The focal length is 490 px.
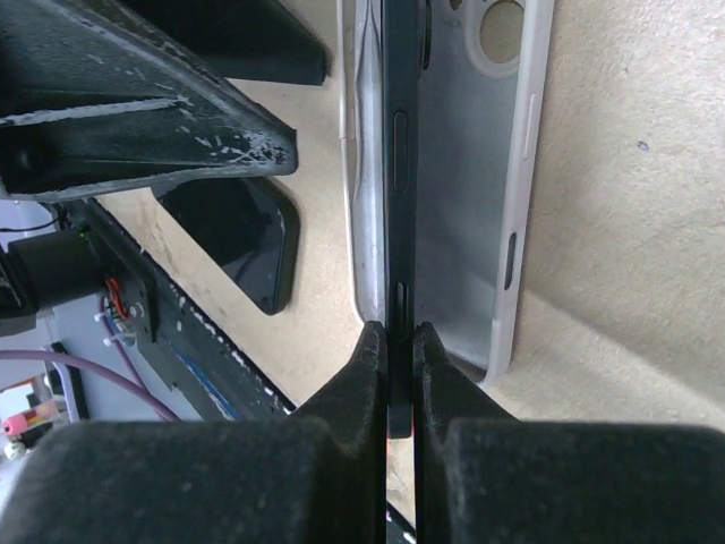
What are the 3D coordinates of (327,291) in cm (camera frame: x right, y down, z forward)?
(-1.6, 1.0, 24.5)

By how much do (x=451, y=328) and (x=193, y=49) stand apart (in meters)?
0.14

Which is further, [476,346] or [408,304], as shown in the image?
[476,346]

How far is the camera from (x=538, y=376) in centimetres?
16.8

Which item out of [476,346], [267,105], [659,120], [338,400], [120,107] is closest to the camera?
[338,400]

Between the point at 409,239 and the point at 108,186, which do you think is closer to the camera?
the point at 409,239

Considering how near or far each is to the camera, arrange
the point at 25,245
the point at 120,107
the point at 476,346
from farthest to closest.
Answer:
the point at 25,245
the point at 476,346
the point at 120,107

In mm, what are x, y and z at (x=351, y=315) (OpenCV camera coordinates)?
(-5, 21, 236)

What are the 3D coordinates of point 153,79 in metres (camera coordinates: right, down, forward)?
(-0.054, -0.050, 0.133)

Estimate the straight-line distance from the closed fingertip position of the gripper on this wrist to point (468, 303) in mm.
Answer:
37

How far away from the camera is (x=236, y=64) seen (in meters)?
0.19

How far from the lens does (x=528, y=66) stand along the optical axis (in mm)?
132

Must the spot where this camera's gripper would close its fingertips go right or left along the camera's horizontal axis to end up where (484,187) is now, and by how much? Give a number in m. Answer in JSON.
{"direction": "right", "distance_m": 0.027}

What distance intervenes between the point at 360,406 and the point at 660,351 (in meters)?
0.10

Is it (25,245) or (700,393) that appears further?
(25,245)

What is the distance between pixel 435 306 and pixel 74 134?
0.420 ft

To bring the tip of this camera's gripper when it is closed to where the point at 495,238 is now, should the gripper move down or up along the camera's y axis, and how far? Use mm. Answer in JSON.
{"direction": "up", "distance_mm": 29}

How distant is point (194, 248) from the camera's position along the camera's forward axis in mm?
345

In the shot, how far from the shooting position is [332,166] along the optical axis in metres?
0.21

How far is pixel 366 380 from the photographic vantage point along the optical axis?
0.316ft

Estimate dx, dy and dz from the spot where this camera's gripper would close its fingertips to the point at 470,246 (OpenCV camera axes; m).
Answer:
(0.025, -0.026, 0.018)

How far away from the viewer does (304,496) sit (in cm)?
3.4

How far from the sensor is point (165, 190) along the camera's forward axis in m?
0.33

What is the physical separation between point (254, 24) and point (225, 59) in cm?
1.8

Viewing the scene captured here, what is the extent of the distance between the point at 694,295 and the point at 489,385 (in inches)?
3.10

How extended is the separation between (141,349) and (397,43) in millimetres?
473

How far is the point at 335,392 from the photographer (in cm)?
9.1
